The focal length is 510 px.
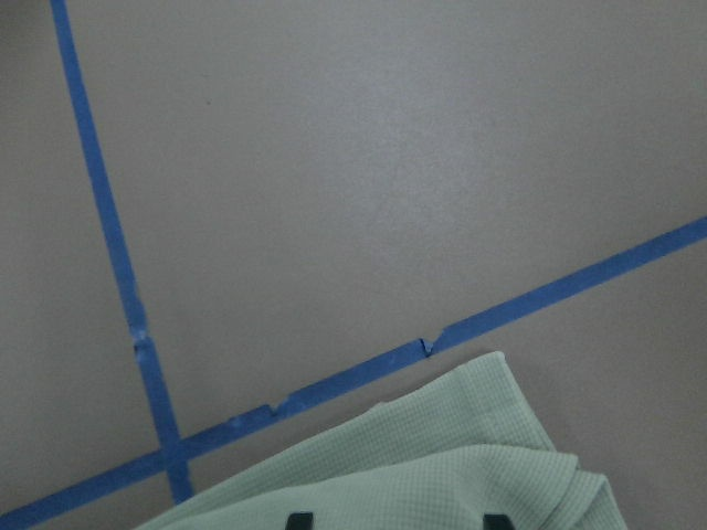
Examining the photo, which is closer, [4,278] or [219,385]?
[219,385]

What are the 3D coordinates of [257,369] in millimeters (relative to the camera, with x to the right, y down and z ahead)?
(-46, 50, 240)

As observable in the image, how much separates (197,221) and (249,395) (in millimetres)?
99

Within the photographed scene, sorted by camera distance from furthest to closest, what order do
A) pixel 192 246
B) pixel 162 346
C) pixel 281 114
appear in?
pixel 281 114
pixel 192 246
pixel 162 346

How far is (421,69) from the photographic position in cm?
30.3

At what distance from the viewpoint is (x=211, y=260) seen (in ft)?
0.869

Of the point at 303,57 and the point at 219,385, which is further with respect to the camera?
the point at 303,57

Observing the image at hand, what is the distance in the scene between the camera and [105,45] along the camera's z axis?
33.2 cm

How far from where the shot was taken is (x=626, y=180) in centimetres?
26.4

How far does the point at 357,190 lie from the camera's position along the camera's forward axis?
0.899 ft

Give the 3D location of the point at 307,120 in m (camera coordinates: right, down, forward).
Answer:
(-0.027, -0.082, 0.295)

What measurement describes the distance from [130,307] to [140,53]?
173mm

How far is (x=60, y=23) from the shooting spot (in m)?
0.345

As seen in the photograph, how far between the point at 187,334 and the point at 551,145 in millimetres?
214

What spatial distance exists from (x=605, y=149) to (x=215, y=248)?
0.213m

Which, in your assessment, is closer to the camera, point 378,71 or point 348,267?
point 348,267

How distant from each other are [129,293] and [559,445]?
0.708 feet

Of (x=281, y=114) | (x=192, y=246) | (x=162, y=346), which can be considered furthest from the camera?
(x=281, y=114)

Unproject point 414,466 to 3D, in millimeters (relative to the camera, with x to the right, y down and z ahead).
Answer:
(23, 79, 199)

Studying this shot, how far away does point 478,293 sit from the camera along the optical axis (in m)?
0.243

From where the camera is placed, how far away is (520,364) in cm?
22.9

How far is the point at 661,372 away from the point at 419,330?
0.107 m

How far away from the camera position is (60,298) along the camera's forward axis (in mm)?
264
